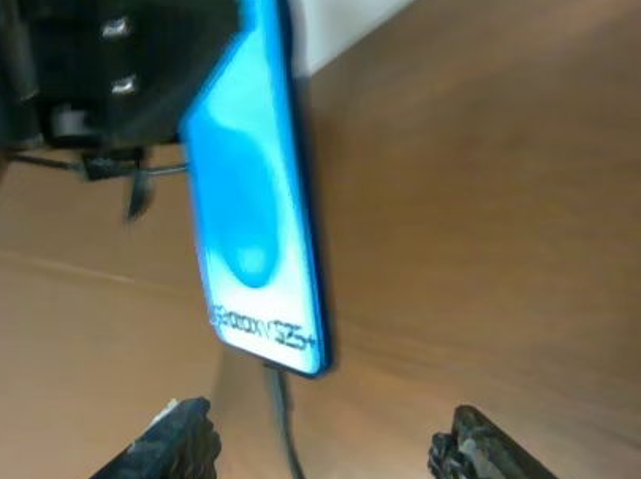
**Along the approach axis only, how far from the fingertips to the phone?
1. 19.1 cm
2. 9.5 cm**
2

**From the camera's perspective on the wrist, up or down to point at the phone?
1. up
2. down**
1

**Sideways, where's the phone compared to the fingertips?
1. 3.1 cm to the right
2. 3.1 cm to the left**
2

